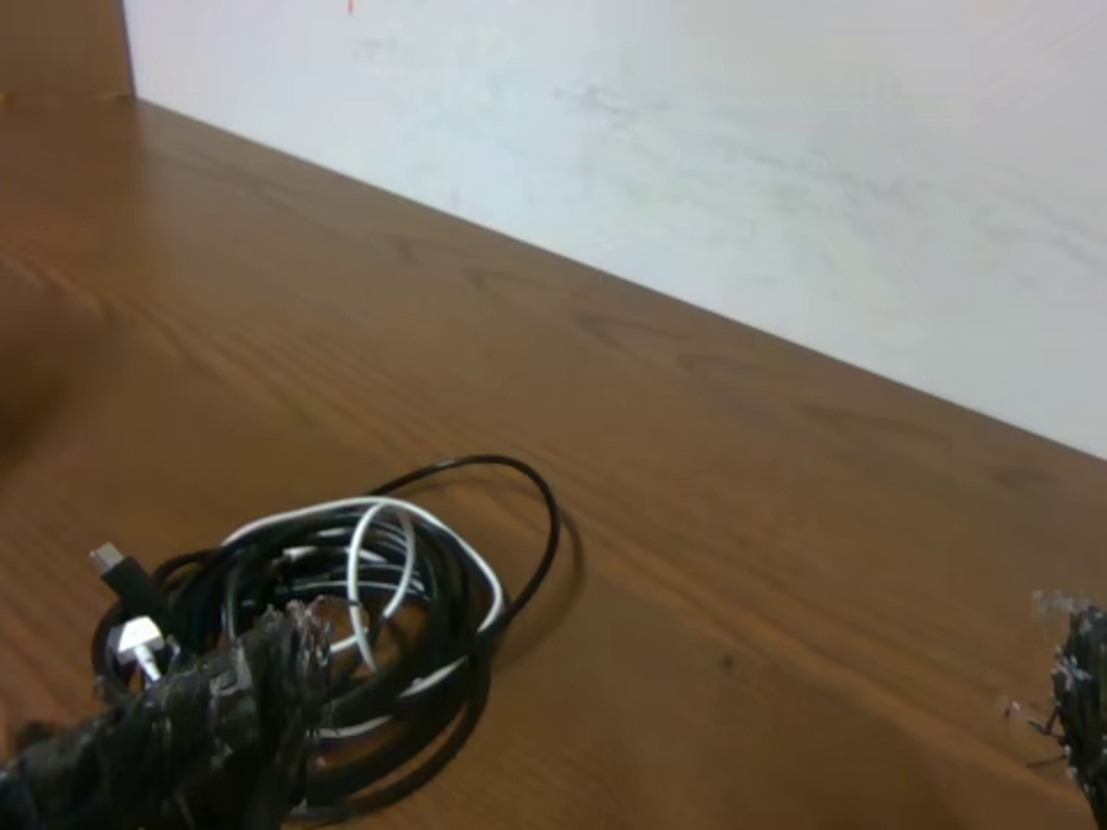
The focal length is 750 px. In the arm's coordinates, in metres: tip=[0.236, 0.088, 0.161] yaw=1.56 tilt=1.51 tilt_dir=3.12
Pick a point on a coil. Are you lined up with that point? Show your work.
Coil: pixel (342, 605)
Spot straight below the gripper: below the picture
Gap right in the picture ≈ -0.110 m
Gap up in the picture ≈ 0.165 m
Picture right, in the arm's axes = (cos(yaw), sin(yaw)) = (cos(1.56), sin(1.56)) = (0.011, 1.000)
Picture up, in the arm's axes = (-sin(yaw), cos(yaw)) = (-1.000, 0.011)
Move = gap right · picture right + gap up · picture up = -0.110 · (0.011, 1.000) + 0.165 · (-1.000, 0.011) = (-0.166, -0.108) m
Goal = tip + move = (0.236, 0.088) + (-0.166, -0.108) = (0.070, -0.020) m
Distance to move = √((-0.166)² + (-0.108)²) = 0.198 m
Lined up (within 0.02 m)? 0.198 ≥ 0.02, so no
